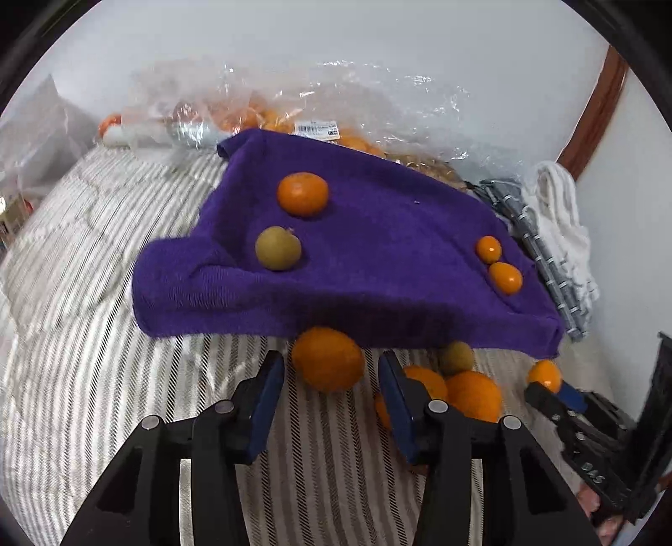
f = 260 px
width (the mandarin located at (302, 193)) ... 4.1 cm
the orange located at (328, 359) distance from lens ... 11.5 cm
